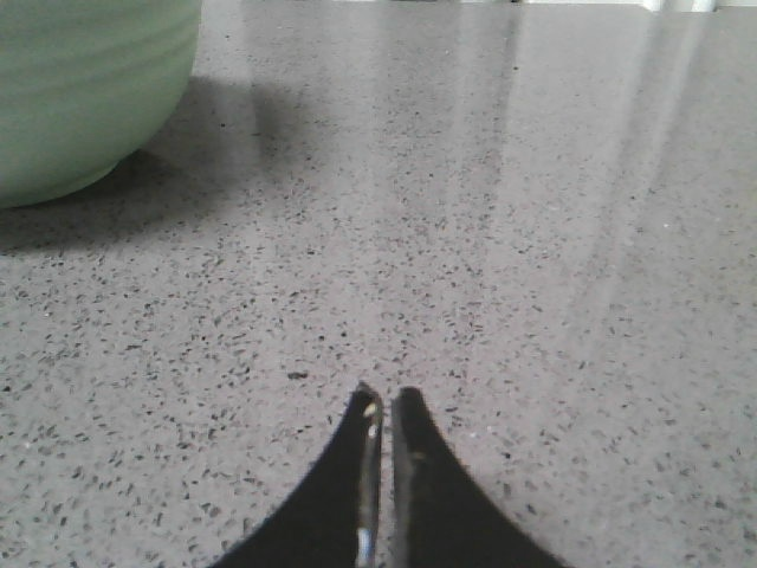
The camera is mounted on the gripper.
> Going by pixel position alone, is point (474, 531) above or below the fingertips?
below
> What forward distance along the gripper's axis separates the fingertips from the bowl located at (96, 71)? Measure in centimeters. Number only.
11.5
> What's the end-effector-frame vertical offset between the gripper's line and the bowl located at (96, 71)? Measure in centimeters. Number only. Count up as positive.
6.5
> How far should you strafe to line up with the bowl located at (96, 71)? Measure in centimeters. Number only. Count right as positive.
-9.8
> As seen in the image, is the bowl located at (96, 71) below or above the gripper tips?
above
